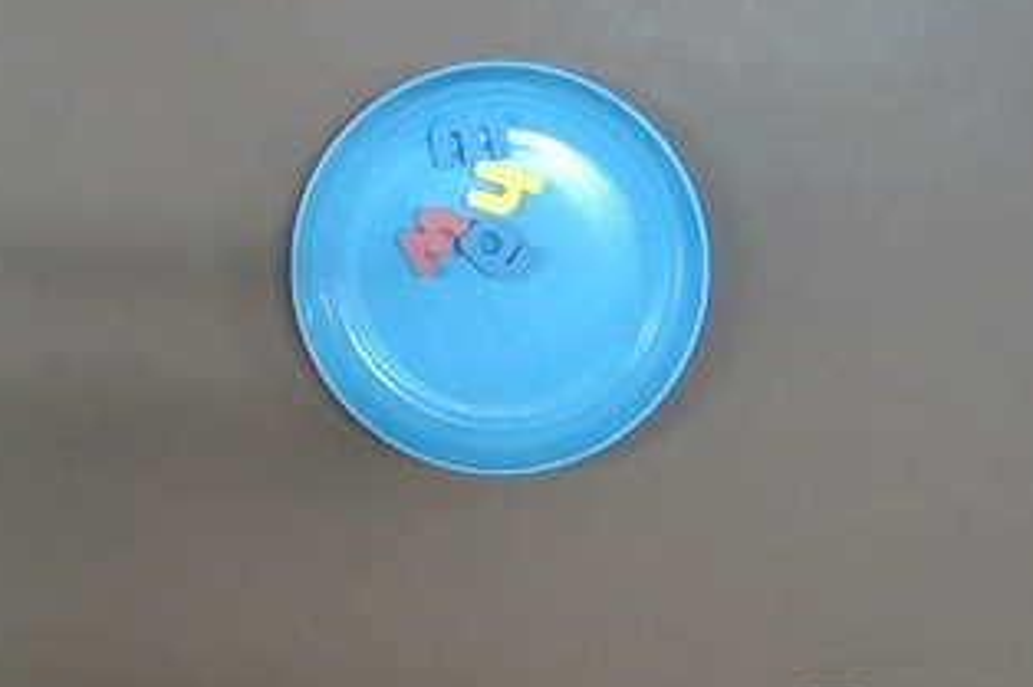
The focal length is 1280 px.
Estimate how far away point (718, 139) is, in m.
0.614
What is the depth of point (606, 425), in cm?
61.1
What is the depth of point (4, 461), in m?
0.641
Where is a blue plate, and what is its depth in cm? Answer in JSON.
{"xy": [498, 244], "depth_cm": 61.8}
